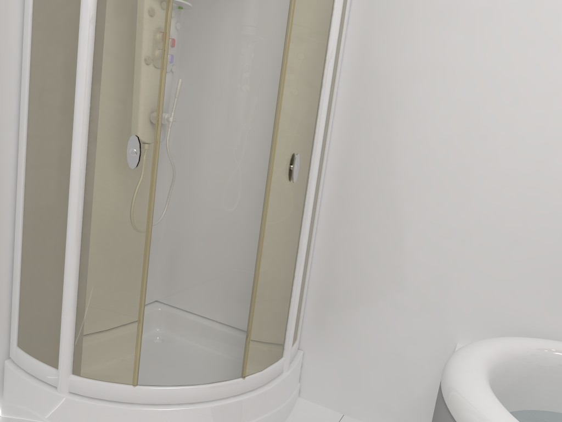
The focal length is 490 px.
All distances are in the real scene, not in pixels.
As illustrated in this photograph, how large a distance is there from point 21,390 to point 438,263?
1.69 meters

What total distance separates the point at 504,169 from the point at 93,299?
158cm

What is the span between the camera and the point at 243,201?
7.75ft

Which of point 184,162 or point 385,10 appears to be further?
point 184,162

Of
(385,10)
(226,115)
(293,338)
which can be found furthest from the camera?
(226,115)

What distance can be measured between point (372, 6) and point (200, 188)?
117 centimetres

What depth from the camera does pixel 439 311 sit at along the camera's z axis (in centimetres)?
202

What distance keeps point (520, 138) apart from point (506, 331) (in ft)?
2.45

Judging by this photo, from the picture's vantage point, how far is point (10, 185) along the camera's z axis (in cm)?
178

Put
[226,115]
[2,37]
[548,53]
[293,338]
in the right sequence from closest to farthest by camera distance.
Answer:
[2,37], [548,53], [293,338], [226,115]

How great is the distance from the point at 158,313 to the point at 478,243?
1631 mm

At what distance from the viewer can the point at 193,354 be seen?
2.40 m

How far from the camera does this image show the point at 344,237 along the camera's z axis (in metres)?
2.17

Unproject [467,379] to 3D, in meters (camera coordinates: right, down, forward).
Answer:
(0.52, 0.47, 1.34)

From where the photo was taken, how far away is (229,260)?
2431 mm

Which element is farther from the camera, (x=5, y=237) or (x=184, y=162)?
(x=184, y=162)

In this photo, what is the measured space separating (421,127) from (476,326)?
2.73 ft

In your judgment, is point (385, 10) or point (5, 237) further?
point (385, 10)

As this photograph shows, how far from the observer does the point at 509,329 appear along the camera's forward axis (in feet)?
6.26

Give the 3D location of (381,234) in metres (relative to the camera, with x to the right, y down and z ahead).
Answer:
(0.43, 0.10, 2.10)

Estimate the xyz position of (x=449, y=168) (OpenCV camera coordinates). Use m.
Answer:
(0.67, -0.17, 1.95)

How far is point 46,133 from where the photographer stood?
5.43 ft

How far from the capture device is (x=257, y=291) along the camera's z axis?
5.94 ft
